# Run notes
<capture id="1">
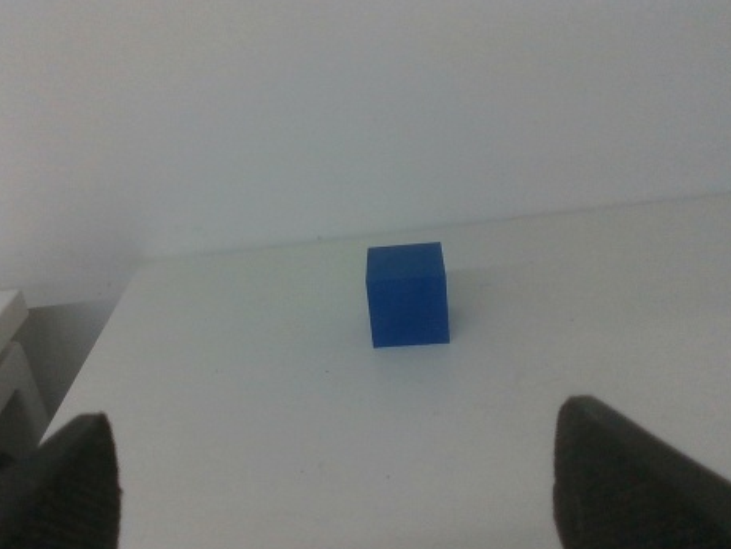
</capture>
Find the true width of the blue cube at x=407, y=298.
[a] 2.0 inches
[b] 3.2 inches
a
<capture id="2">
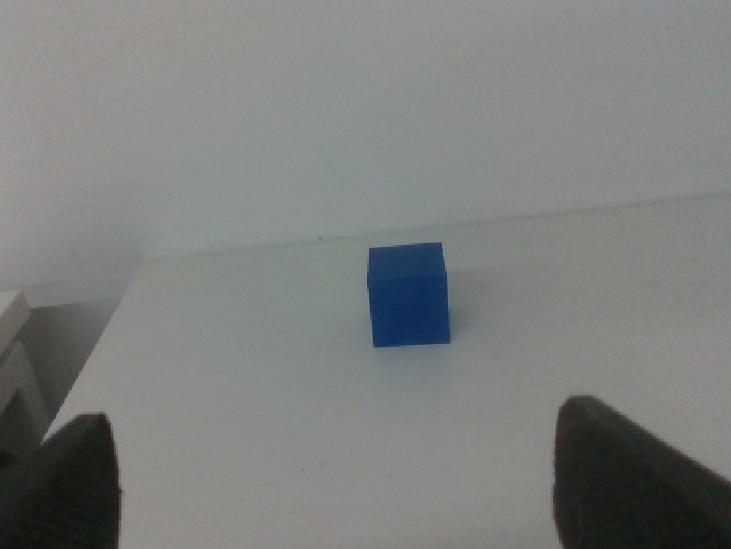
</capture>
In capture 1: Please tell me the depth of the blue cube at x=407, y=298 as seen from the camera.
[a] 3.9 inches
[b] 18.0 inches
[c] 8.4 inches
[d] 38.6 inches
b
